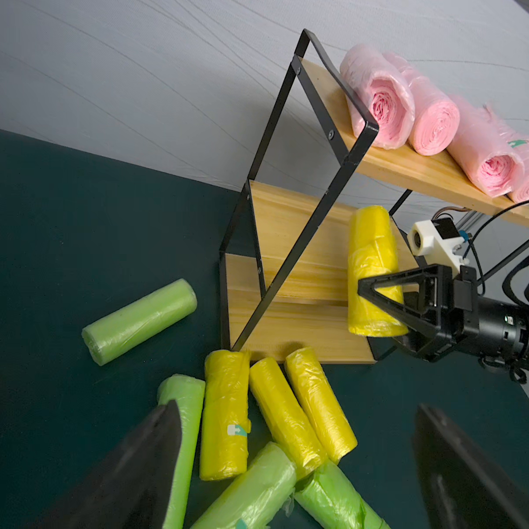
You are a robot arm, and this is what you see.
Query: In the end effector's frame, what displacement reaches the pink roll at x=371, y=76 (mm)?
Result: 55 mm right; 101 mm up; 195 mm forward
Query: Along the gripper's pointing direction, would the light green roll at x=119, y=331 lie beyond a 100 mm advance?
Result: yes
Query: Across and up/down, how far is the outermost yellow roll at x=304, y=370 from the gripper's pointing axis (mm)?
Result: 8 mm right; 241 mm down
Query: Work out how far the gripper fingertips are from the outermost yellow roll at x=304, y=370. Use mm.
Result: approx. 347 mm
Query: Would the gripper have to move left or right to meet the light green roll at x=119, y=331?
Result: left
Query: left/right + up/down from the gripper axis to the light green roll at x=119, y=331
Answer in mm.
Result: 220 mm left; 153 mm down
